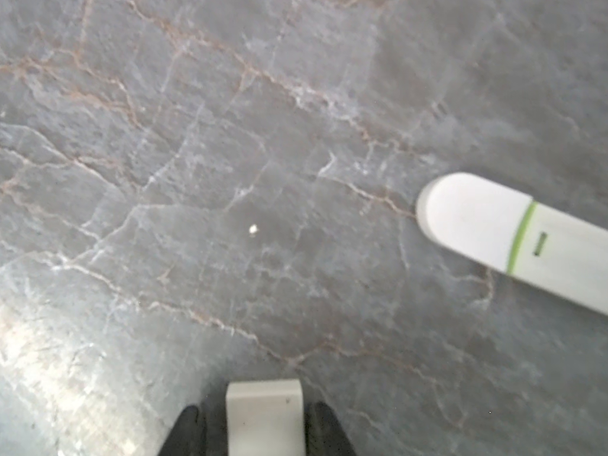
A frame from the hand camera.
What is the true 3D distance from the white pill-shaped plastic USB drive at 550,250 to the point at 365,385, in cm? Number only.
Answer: 5.1
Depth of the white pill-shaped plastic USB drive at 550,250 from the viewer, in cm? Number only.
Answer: 9.7
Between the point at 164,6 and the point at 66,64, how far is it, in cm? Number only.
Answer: 2.9
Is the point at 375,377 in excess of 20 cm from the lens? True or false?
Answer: false
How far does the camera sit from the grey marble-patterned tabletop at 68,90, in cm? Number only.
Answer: 9.3
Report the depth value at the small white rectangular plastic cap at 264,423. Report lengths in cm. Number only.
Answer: 9.7
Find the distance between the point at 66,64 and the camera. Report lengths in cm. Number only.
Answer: 9.3
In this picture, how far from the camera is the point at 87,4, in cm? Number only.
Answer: 9.3
